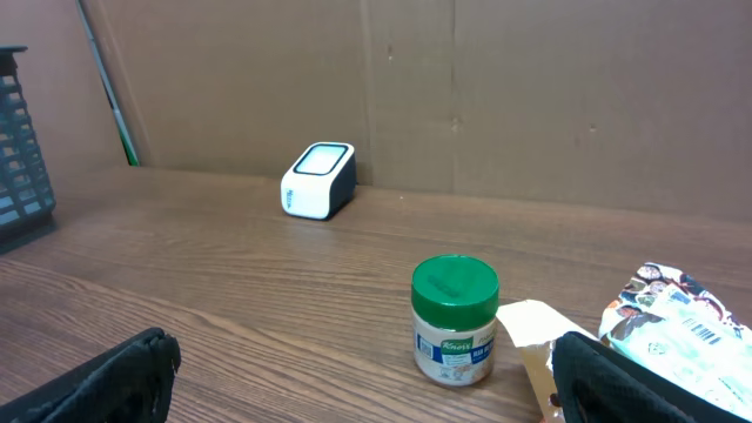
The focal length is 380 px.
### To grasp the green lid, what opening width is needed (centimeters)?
6.0 centimetres

